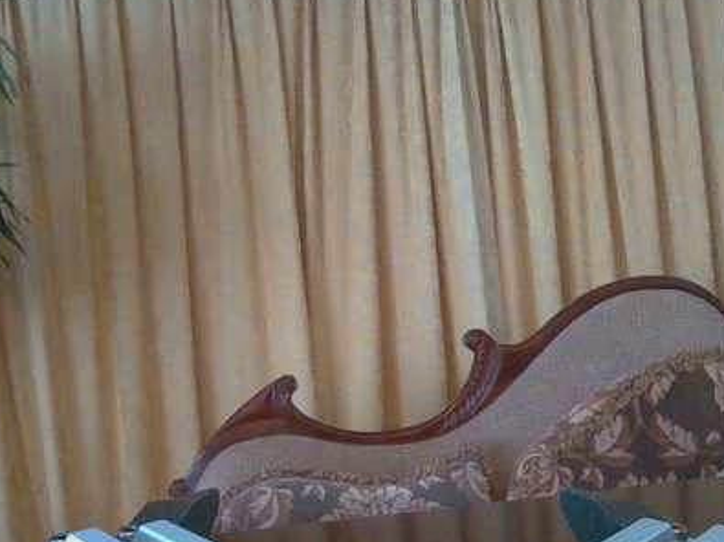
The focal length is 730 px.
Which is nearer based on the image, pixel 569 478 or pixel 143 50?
pixel 569 478

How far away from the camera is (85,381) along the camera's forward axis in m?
2.46

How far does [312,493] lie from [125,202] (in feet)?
4.30

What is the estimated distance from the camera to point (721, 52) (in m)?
2.80

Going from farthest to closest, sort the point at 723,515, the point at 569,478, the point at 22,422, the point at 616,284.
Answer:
the point at 22,422 → the point at 616,284 → the point at 569,478 → the point at 723,515

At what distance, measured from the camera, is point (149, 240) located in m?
2.52

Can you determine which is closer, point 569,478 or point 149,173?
point 569,478

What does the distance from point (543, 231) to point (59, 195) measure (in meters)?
1.71

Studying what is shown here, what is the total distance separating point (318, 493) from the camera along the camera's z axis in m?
1.73

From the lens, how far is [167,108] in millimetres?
2562

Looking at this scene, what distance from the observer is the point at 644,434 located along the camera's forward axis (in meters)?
1.79

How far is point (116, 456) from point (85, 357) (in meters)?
0.36

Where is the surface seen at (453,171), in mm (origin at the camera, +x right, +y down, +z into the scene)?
(324, -349, 2605)

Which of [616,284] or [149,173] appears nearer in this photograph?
[616,284]

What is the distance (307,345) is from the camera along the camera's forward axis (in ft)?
8.24

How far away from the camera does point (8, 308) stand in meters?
2.46

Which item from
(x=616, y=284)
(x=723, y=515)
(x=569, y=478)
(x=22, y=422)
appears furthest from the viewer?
(x=22, y=422)

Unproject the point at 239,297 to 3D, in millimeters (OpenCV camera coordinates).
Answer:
(-434, 97, 2551)

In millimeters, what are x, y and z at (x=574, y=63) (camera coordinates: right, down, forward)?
(785, -764, 2748)

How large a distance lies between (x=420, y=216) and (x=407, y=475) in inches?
41.17

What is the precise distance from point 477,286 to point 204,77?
120.5cm

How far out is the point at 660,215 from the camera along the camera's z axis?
2736 millimetres

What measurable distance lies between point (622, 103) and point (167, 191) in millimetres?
1691
